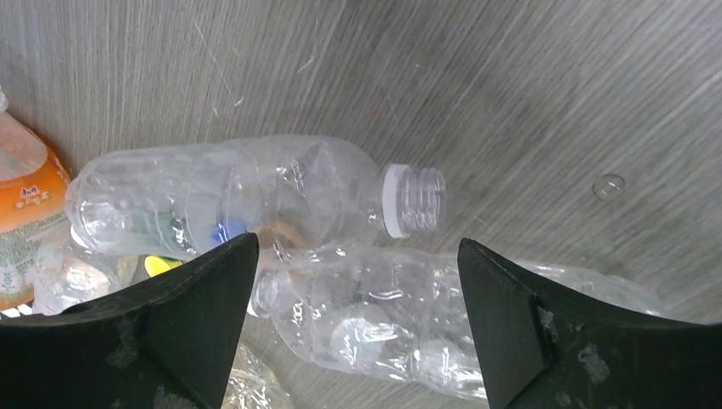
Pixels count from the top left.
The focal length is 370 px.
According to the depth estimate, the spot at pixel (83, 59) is 22.7 centimeters from the camera.
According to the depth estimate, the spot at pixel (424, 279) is 17.8 centimeters from the camera.
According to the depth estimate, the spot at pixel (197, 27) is 18.9 centimeters from the camera.
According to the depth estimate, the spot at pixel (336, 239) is 16.2 centimeters from the camera.
